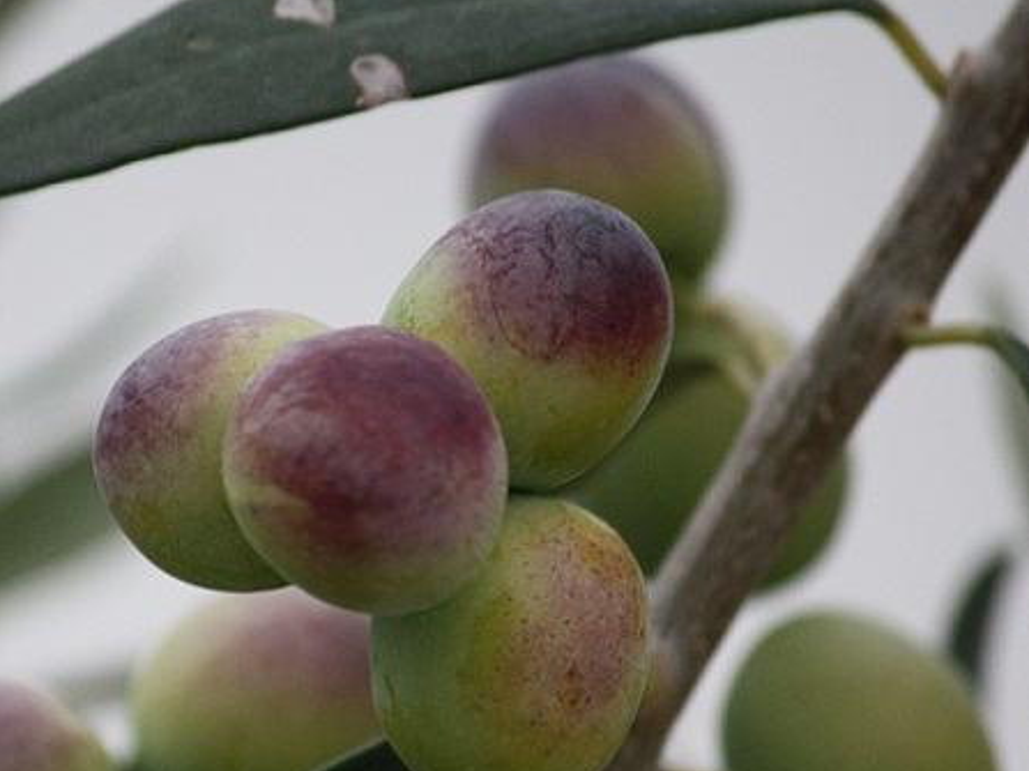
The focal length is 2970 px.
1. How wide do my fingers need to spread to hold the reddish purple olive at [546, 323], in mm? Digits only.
15
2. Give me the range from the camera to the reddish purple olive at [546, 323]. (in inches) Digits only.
6.2
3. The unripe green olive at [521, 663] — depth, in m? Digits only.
0.155
